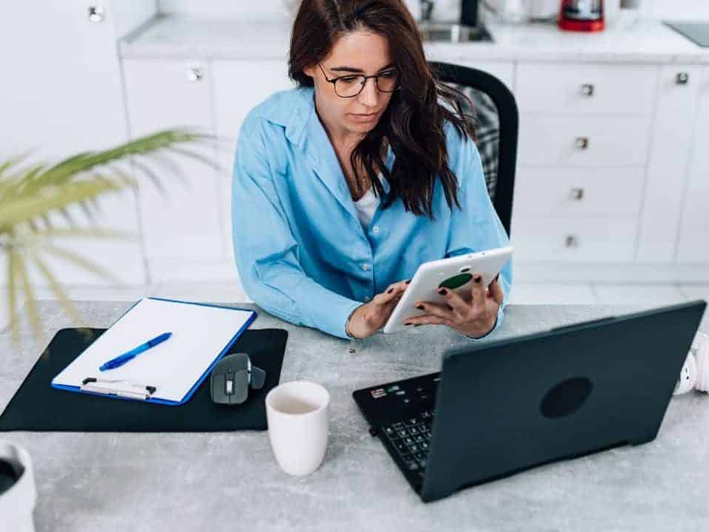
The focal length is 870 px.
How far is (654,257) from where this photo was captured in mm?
3175

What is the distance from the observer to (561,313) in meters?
1.47

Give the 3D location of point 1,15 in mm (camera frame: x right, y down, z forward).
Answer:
(-1118, -794, 2827)

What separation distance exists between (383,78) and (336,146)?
221 millimetres

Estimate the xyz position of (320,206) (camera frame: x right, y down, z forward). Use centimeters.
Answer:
(-6, -11, 163)

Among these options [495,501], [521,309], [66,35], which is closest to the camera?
[495,501]

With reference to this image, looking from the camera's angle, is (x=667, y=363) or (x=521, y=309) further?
(x=521, y=309)

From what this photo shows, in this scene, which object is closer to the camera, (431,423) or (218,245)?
(431,423)

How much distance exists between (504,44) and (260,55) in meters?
0.81

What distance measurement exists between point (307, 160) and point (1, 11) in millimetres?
1714

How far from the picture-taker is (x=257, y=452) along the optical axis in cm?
112

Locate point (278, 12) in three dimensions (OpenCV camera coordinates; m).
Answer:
(-0.29, -0.97, 3.36)

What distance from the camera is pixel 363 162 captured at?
163 centimetres

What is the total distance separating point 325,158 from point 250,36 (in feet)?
5.23

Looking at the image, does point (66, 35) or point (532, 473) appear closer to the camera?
point (532, 473)

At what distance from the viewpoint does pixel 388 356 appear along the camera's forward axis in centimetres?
134

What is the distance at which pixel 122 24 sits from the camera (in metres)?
2.91

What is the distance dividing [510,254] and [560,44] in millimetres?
1878

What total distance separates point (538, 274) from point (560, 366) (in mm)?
2363

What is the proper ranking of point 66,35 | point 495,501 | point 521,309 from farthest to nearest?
point 66,35, point 521,309, point 495,501

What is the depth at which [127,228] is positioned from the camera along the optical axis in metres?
3.14

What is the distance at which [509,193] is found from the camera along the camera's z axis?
1.80 meters

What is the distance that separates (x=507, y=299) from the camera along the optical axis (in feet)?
5.00
